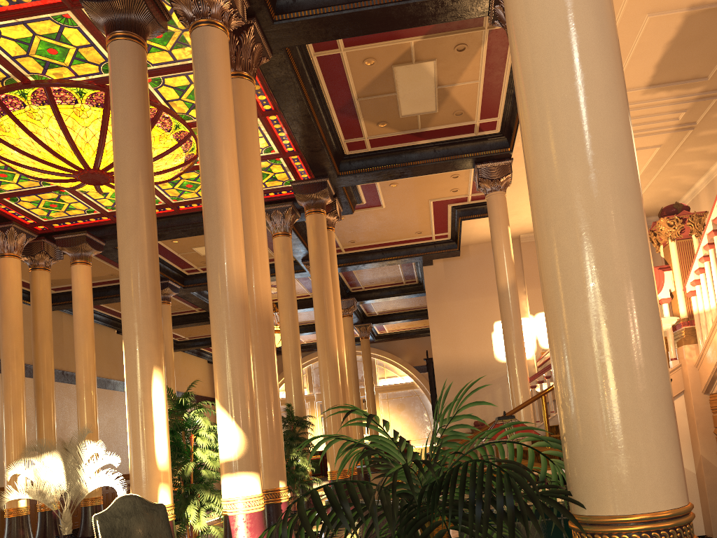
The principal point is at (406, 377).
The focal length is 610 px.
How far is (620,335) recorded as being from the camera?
178 cm

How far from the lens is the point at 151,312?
5559 mm

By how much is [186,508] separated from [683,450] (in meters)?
4.84

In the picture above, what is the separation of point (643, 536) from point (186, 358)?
2543cm

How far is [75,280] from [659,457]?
12251mm

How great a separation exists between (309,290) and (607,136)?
56.3ft

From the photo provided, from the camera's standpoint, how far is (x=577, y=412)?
6.02ft

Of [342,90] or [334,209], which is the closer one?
[342,90]

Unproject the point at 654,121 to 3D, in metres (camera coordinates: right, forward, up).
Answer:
(4.30, 10.71, 4.50)

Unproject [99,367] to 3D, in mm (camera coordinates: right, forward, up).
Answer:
(-9404, 18616, 309)

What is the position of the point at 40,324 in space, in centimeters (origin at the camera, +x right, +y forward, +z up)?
(-695, 1152, 100)

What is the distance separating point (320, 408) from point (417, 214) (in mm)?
15407

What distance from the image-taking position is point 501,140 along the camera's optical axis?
10.3 m

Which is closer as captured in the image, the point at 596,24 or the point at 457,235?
the point at 596,24

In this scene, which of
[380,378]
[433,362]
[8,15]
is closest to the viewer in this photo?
[8,15]

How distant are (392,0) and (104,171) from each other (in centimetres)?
484

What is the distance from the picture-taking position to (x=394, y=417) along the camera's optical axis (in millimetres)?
27157

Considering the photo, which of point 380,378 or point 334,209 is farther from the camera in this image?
point 380,378

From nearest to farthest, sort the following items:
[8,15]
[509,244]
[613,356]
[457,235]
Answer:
[613,356]
[8,15]
[509,244]
[457,235]

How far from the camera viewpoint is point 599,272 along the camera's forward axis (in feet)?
5.94

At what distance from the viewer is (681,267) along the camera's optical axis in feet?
19.9

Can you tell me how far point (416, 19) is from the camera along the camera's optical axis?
682cm

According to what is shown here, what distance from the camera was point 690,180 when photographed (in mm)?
13627
